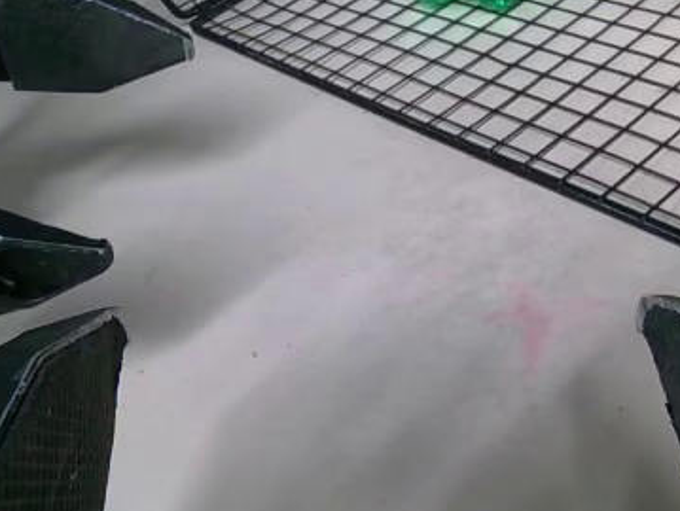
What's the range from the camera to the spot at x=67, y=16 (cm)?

Depth: 17.8 centimetres.

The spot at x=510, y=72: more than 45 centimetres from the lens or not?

no

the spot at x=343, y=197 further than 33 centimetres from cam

no

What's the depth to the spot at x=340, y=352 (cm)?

It's 17.7 centimetres away.

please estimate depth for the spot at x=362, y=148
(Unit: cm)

I'd estimate 23.5 centimetres.

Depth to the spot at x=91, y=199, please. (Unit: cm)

Close to 24.1 centimetres.

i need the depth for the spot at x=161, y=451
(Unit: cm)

It's 16.5 centimetres away.

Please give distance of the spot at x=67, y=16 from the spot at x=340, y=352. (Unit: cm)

That's roughly 10.3 centimetres.

